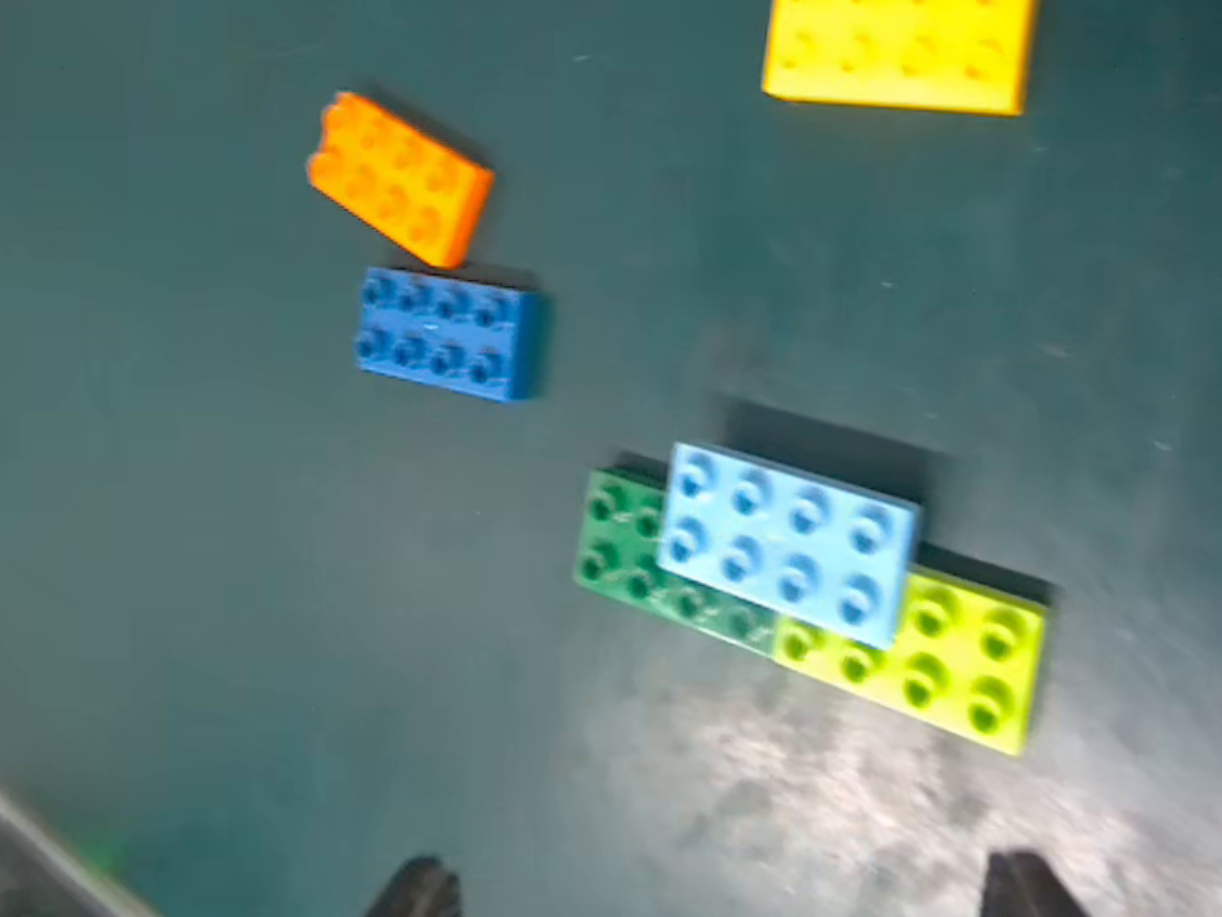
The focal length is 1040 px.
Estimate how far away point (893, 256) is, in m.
0.27
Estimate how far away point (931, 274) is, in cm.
26.4
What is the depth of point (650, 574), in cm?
28.8
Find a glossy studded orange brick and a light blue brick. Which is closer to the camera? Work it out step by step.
Glossy studded orange brick: at (379, 168), depth: about 34.0 cm
Light blue brick: at (788, 539), depth: about 26.0 cm
Compare the depths: 26.0 < 34.0
Answer: light blue brick
